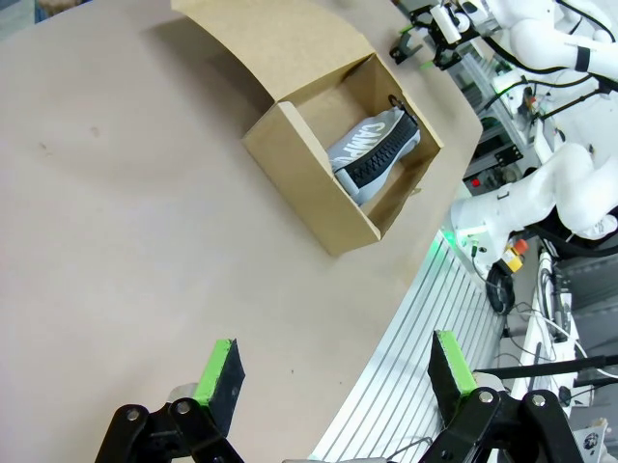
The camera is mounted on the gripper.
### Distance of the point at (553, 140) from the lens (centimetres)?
184.9 cm

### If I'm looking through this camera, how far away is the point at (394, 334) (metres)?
0.656 m

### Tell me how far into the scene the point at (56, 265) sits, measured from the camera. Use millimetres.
255 mm

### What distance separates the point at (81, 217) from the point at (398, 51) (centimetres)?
65.7 cm

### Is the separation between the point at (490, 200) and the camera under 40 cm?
No

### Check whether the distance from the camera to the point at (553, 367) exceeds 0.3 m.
Yes

